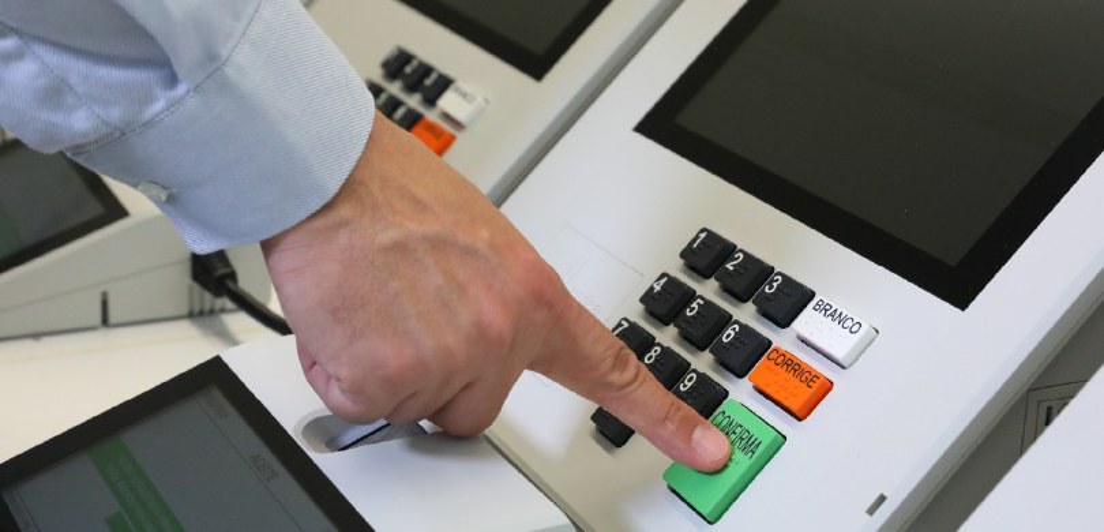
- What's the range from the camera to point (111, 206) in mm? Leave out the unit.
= 787
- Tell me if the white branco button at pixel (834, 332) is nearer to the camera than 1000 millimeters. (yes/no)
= Yes.
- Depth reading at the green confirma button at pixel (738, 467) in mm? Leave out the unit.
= 597
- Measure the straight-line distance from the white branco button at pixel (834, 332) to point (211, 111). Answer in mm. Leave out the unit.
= 227
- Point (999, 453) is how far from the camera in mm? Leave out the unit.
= 589
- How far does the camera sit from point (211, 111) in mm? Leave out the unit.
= 538
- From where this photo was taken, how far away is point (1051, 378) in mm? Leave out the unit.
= 588
